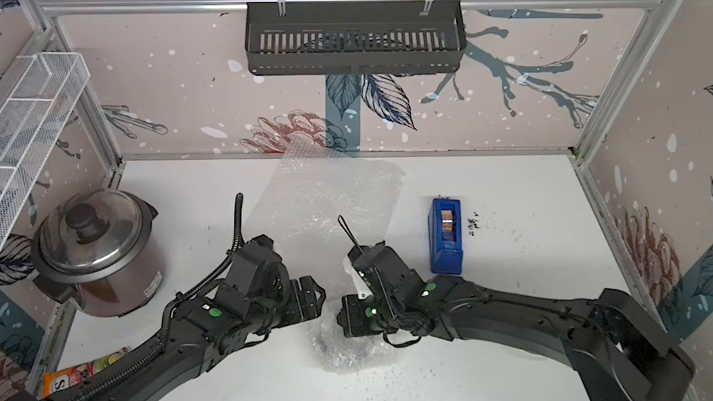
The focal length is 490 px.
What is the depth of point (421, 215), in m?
1.117
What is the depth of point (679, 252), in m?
0.946
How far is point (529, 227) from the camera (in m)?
1.103
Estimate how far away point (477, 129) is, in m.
1.231
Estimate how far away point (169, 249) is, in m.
1.073
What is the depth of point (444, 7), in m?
0.936
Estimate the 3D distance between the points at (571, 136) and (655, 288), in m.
0.411
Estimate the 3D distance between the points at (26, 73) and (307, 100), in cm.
56.6
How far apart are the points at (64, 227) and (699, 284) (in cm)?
112.1
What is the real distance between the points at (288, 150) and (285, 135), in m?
0.039
